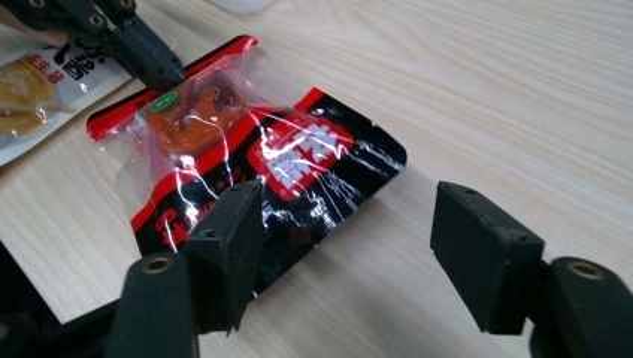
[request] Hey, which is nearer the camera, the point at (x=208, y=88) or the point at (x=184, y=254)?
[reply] point at (x=184, y=254)
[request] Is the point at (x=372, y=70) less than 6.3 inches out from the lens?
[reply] No
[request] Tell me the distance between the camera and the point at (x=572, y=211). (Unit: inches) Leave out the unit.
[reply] 6.1
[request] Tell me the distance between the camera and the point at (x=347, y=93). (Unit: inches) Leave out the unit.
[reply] 8.0
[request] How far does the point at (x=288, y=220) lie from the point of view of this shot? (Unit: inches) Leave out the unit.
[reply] 5.4
